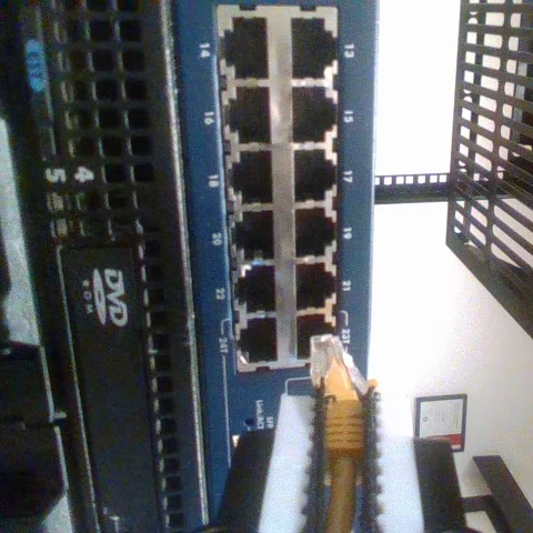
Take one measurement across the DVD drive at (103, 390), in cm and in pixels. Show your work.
Actual size ≈ 1.4 cm
Opposite edges: (80, 393), (146, 387)
Apparent size = √((146 - 80)² + (393 - 387)²) = 66 px
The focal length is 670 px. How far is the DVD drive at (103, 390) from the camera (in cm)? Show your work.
Depth = focal length × actual size / apparent size = 670 × 1.4 / 66 = 14.2 cm
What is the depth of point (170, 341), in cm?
15.6
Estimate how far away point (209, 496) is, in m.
0.183
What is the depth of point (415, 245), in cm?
270.9
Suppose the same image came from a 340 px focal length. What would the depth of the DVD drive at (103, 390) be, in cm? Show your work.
Depth = focal length × actual size / apparent size = 340 × 1.4 / 66 = 7.2 cm
